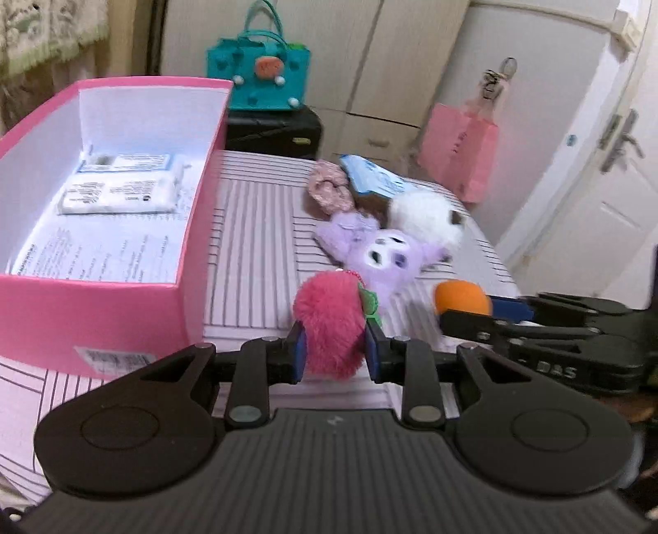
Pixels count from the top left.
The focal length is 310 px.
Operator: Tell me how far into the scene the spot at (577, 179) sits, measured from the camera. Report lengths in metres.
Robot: 0.655 metres
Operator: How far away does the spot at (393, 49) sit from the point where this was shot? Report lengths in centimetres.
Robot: 93.7 centimetres
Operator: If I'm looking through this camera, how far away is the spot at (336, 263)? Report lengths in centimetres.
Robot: 29.4 centimetres
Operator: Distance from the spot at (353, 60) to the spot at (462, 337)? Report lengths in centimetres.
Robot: 106.4 centimetres
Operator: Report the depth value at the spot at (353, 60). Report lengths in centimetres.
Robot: 94.4 centimetres
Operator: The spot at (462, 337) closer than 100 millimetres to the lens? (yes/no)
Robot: no
